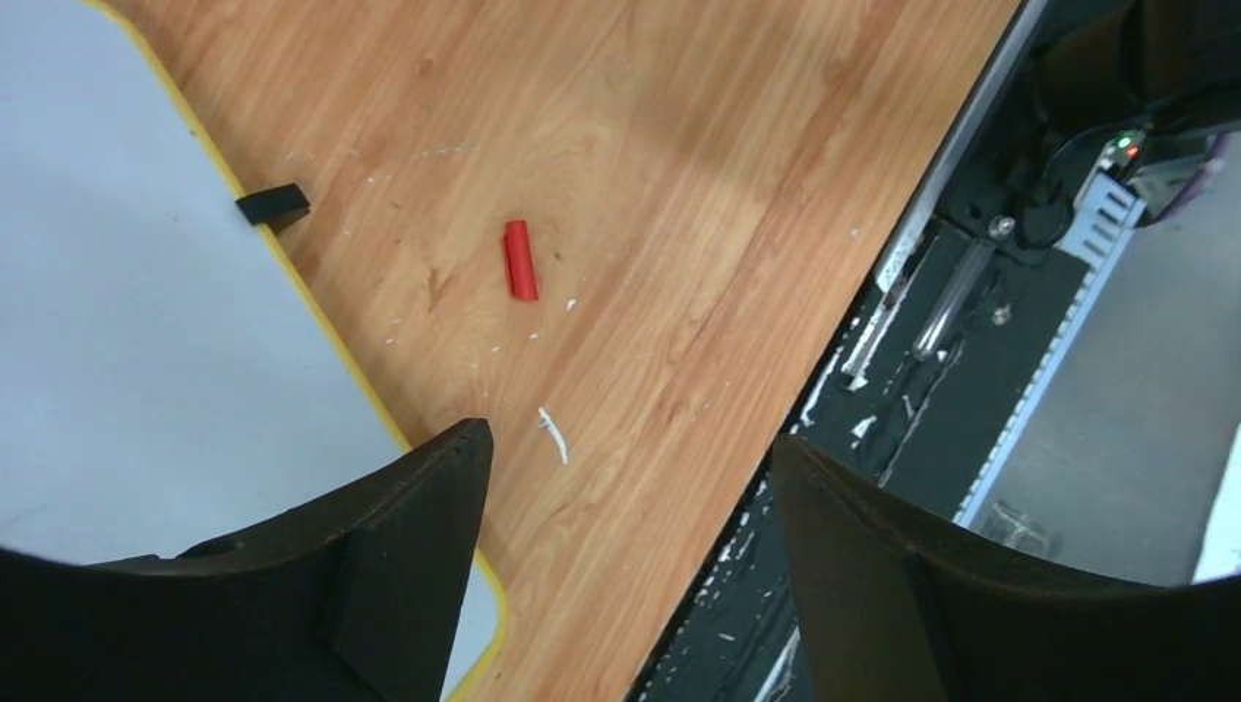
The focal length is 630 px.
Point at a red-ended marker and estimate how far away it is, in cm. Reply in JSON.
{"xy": [523, 285], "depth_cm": 32.6}
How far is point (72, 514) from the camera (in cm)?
20.3
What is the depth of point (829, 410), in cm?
36.4
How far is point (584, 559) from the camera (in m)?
0.354
